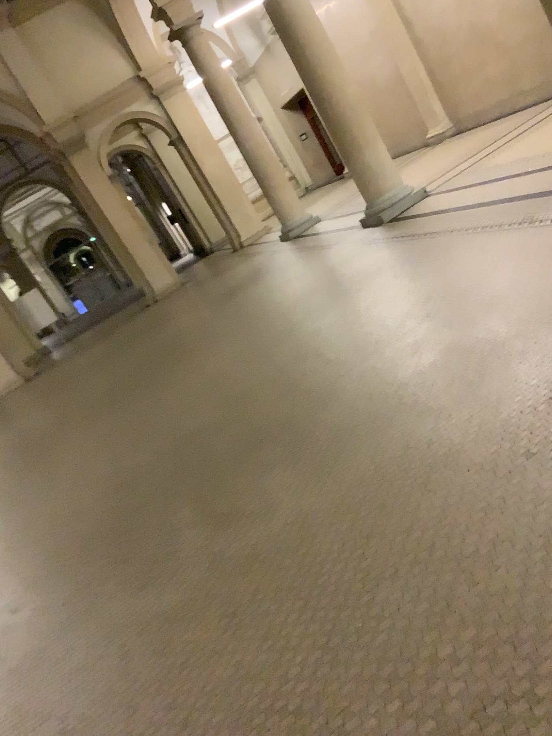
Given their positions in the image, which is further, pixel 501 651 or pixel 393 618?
pixel 393 618

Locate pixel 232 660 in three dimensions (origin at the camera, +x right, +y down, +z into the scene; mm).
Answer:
(-150, 994, 2189)

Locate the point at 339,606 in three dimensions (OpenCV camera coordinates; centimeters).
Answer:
(21, 80, 215)

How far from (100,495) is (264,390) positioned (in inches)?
56.0

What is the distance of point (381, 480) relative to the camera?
8.92 feet

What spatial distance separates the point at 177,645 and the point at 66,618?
95 centimetres

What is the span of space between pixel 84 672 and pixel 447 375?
214 centimetres

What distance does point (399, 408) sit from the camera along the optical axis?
3242mm

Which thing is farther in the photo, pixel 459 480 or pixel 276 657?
pixel 459 480

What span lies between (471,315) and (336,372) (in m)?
0.93

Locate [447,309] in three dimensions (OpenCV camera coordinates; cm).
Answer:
(112, -38, 415)

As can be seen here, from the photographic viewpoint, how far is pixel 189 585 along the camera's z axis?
9.14ft

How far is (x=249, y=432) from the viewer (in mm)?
4097

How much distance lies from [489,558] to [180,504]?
209cm

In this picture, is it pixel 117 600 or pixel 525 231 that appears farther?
pixel 525 231

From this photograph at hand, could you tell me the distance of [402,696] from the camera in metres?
1.70

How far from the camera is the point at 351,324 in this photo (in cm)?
490

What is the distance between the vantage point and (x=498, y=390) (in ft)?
9.30

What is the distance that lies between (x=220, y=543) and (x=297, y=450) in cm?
70

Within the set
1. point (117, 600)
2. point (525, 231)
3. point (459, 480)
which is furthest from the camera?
point (525, 231)

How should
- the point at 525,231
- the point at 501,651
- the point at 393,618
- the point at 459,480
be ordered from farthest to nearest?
1. the point at 525,231
2. the point at 459,480
3. the point at 393,618
4. the point at 501,651

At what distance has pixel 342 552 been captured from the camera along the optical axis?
2406mm

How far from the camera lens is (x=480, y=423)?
106 inches
